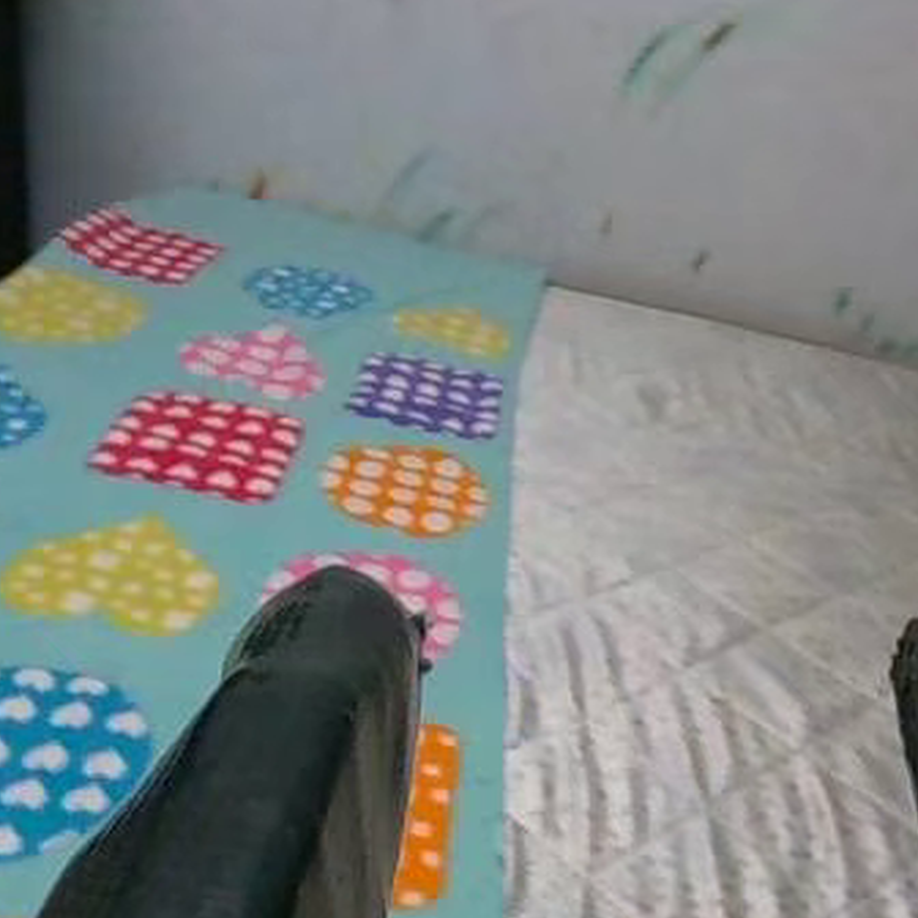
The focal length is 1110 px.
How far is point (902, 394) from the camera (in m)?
1.298
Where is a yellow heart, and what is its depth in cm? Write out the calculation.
Location: (127, 572)
Opposite edges: (11, 561), (218, 582)
Size in pixels = √((218 − 11)² + (582 − 561)²) = 208 px
Physical size ≈ 12.4 cm
Depth = focal length × physical size / size in pixels = 1110 × 12.4 / 208 = 66.2 cm
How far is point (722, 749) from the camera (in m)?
0.686
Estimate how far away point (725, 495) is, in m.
0.976
